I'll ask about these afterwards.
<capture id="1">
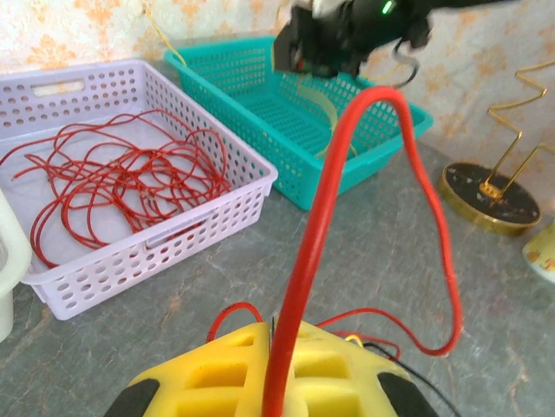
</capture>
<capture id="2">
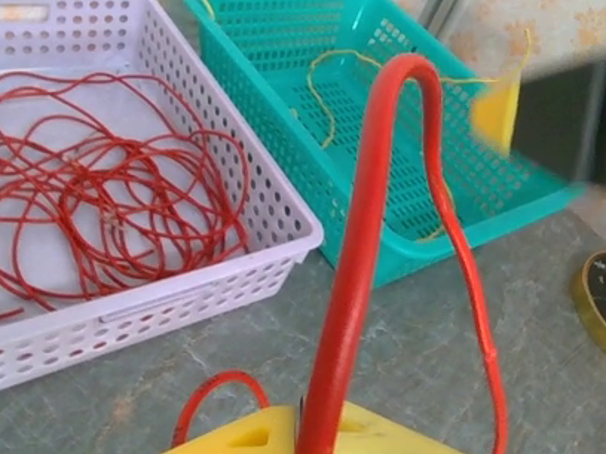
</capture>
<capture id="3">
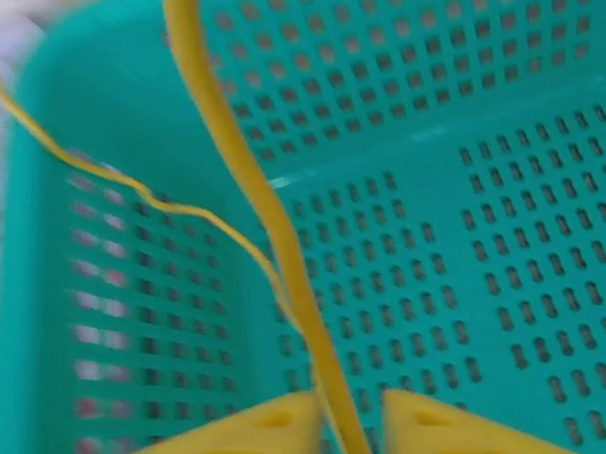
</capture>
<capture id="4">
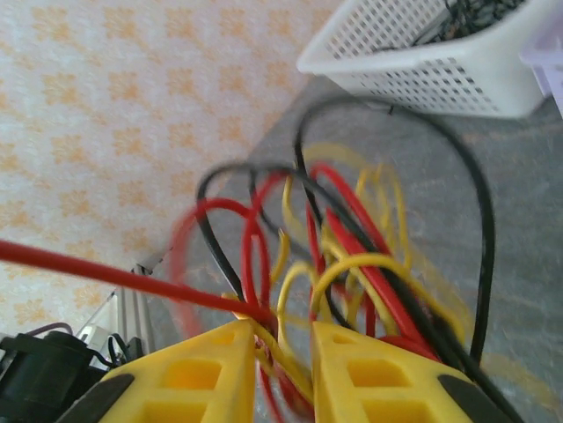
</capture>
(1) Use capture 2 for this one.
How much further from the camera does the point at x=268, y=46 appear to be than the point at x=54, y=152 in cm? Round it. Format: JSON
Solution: {"answer_cm": 16}
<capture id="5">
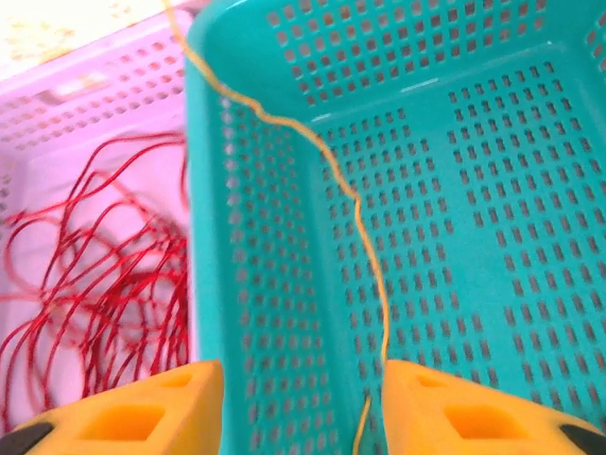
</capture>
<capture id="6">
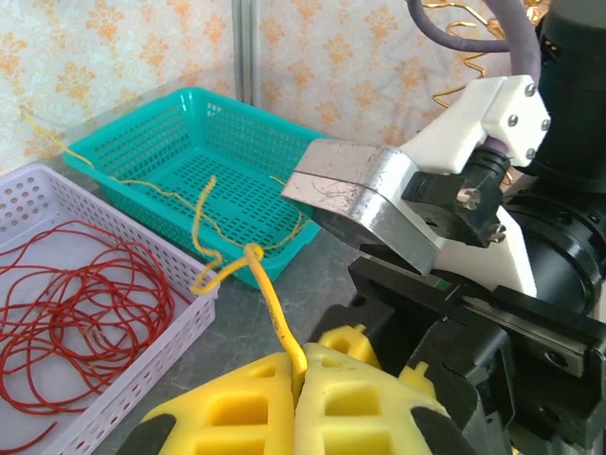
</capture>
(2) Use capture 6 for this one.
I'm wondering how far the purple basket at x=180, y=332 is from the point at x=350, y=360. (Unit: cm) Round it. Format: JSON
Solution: {"answer_cm": 34}
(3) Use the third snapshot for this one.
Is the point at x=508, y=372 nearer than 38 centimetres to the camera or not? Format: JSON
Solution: {"answer": true}
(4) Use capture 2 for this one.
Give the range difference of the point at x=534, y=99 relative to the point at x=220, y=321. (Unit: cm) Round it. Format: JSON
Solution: {"answer_cm": -18}
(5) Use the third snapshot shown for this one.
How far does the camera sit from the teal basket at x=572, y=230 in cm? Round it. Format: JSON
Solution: {"answer_cm": 22}
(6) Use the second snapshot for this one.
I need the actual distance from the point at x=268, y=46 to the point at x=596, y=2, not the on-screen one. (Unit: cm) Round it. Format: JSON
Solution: {"answer_cm": 39}
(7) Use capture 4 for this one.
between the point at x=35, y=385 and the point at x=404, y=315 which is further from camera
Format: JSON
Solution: {"answer": "point at x=35, y=385"}
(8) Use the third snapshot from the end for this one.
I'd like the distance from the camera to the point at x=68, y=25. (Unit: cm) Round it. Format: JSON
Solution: {"answer_cm": 52}
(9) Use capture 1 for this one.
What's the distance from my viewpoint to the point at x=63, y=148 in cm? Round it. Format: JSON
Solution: {"answer_cm": 46}
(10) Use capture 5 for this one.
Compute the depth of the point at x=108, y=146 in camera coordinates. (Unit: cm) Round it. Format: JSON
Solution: {"answer_cm": 38}
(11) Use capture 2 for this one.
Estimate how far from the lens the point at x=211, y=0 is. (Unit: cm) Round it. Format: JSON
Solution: {"answer_cm": 56}
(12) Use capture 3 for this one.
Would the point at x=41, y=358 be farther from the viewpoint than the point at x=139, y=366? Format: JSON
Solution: {"answer": false}
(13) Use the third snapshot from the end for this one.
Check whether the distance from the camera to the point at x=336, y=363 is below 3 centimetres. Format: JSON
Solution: {"answer": false}
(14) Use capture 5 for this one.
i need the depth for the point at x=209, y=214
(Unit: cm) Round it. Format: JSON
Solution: {"answer_cm": 20}
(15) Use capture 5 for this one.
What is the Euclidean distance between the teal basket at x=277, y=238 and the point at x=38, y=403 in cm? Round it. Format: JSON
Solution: {"answer_cm": 25}
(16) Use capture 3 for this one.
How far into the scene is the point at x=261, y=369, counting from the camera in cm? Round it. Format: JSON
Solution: {"answer_cm": 24}
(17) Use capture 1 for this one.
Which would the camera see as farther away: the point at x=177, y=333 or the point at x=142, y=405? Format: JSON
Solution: {"answer": "point at x=177, y=333"}
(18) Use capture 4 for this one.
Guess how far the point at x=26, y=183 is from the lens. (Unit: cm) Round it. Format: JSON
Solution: {"answer_cm": 56}
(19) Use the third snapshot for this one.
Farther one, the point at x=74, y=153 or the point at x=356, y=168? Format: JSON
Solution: {"answer": "point at x=356, y=168"}
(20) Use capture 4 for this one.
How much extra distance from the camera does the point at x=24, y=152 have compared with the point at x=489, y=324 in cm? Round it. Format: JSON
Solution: {"answer_cm": 34}
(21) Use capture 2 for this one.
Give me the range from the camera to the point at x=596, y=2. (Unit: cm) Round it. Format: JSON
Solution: {"answer_cm": 67}
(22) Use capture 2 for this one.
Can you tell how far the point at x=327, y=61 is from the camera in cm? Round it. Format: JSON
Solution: {"answer_cm": 70}
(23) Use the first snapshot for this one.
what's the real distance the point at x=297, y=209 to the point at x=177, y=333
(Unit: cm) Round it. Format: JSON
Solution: {"answer_cm": 22}
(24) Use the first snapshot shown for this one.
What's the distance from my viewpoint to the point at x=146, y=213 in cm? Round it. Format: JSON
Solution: {"answer_cm": 39}
